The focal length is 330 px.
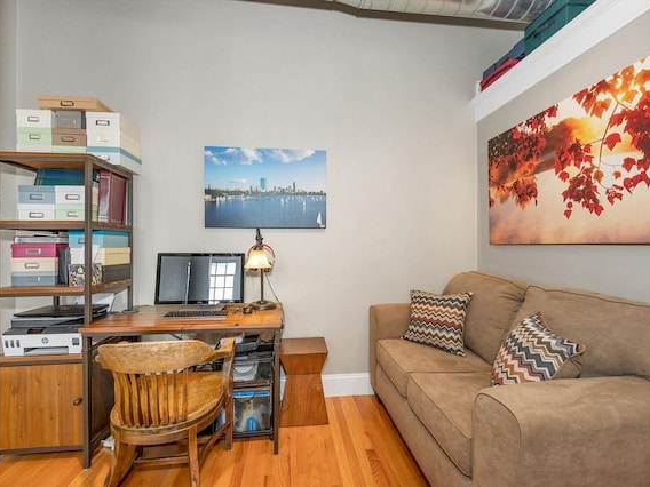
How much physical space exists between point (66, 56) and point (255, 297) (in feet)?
7.26

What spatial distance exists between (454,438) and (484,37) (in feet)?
9.88

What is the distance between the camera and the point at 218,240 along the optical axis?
253cm

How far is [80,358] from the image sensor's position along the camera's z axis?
74.1 inches

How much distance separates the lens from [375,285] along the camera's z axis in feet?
8.83

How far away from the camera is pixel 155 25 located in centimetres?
245

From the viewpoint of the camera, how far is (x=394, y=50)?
105 inches

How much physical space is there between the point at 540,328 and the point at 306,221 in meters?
1.65

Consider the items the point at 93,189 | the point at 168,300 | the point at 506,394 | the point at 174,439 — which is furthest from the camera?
the point at 168,300

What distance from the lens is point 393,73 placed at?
2.68m

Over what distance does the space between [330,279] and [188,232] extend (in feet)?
3.75

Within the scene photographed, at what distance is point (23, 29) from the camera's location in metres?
2.34

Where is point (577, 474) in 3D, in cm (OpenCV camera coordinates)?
(80, 74, 105)

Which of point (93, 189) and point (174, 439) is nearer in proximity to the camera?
point (174, 439)

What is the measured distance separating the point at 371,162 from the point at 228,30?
1.48 metres

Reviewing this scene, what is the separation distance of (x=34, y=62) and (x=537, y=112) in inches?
137

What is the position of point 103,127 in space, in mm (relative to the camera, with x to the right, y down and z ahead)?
(-1389, -729, 2082)

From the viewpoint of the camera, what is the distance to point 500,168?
249cm

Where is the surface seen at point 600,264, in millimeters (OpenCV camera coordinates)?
(1460, 112, 1761)

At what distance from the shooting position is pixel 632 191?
61.9 inches

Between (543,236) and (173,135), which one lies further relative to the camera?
(173,135)

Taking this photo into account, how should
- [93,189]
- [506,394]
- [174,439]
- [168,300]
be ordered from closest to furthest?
[506,394] < [174,439] < [93,189] < [168,300]

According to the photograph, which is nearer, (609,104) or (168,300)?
(609,104)
